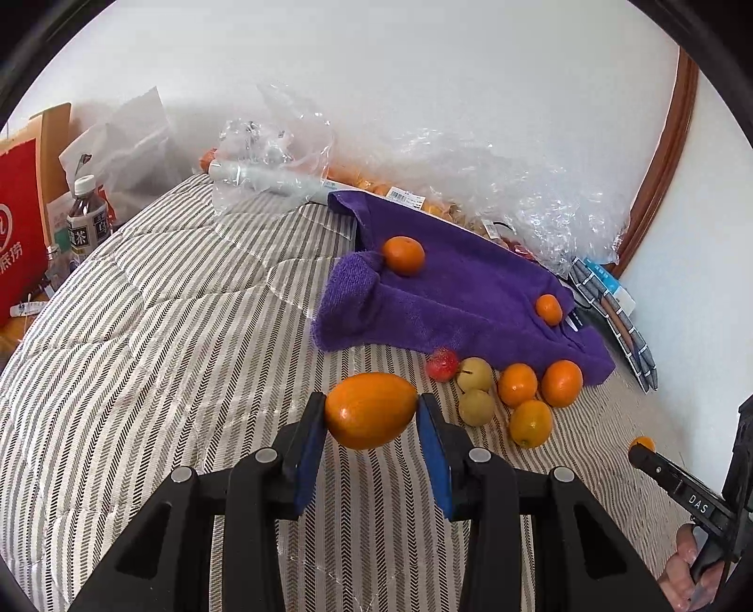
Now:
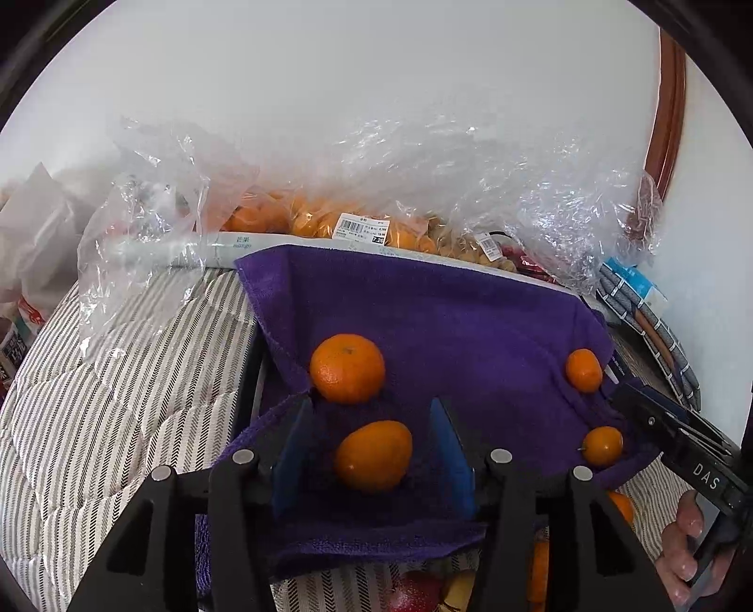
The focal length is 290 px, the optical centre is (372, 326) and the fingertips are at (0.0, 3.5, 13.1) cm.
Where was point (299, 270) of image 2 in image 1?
[371, 207]
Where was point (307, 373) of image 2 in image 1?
[380, 251]
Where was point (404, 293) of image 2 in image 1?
[432, 238]
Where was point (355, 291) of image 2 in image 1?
[402, 228]
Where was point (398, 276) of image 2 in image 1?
[431, 227]
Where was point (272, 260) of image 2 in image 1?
[357, 195]
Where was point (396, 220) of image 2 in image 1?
[429, 198]
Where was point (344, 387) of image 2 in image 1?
[400, 261]
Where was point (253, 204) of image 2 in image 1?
[332, 167]
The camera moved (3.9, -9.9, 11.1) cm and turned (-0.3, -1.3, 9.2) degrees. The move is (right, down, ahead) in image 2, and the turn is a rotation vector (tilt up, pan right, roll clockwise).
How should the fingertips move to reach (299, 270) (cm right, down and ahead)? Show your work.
Same point in image 1: (371, 207)
Lens distortion: too large to triangulate
Depth ≈ 21.2 cm
Right of the camera ≈ -5.5 cm
Down from the camera ≈ -4.3 cm
Offset = (right, down, depth) - fingertips = (-5.5, -4.3, 21.2) - (0.0, 3.5, 13.1) = (-5.5, -7.8, 8.1) cm
Between the fingers? no
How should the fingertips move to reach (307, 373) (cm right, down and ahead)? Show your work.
Same point in image 1: (380, 251)
Lens distortion: small
Without the rotation = (380, 251) rotated by (0.3, 1.3, -9.2) degrees = (374, 249)
Shift in y = 249 - 373 = -124 px
Pixels from centre = 249 - 326 = -77 px
Depth = (focal length * move down - pixels from centre * move ahead) / shift = (290 * (-9.9) - (-77) * 11.1) / (-124) = (-2871 - (-854.7)) / (-124) = -2016.3 / (-124) = 16.3 cm
Right of the camera = (x - centre x) * depth / focal length = (307 - 372) * 16.3 / 290 = -3.7 cm
Down from the camera = (y - centre y) * depth / focal length = (373 - 326) * 16.3 / 290 = 2.6 cm
Offset = (right, down, depth) - fingertips = (-3.7, 2.6, 16.3) - (0.0, 3.5, 13.1) = (-3.7, -0.9, 3.2) cm
Between the fingers? no
